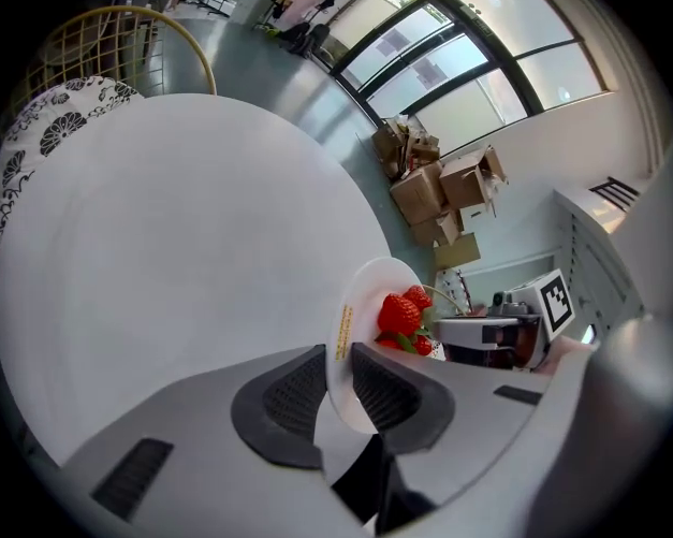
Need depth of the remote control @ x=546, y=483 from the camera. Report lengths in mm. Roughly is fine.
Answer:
This image doesn't seem to have a remote control in it.
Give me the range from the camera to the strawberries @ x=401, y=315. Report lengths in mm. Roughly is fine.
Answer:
around 136 mm
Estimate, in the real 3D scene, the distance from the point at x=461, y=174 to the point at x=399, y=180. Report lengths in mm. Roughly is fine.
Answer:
around 747 mm
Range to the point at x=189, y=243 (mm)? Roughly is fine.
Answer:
around 98 mm
